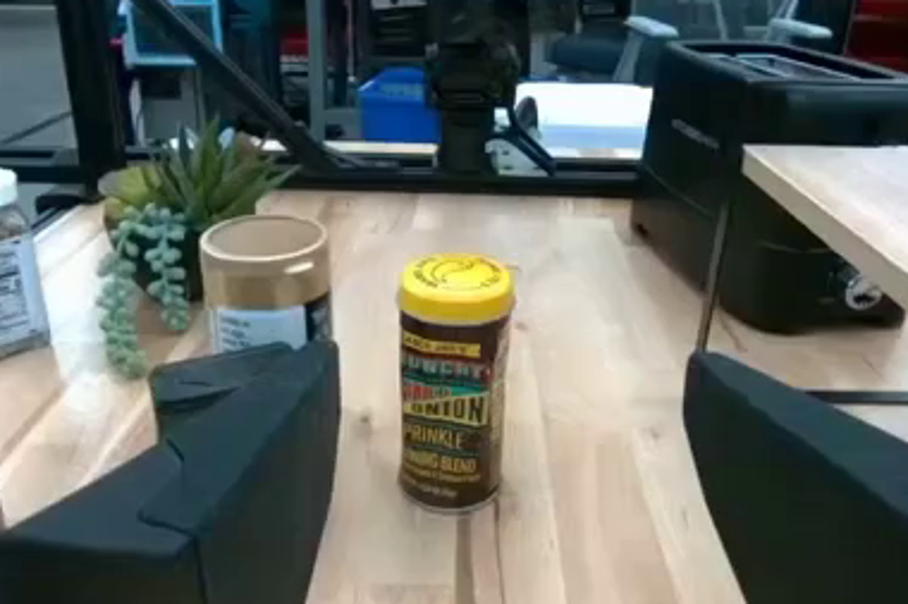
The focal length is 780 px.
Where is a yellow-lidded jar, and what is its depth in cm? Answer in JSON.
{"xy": [455, 287], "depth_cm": 31.5}
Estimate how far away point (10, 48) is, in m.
5.17
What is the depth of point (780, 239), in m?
0.49
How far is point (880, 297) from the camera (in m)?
0.50
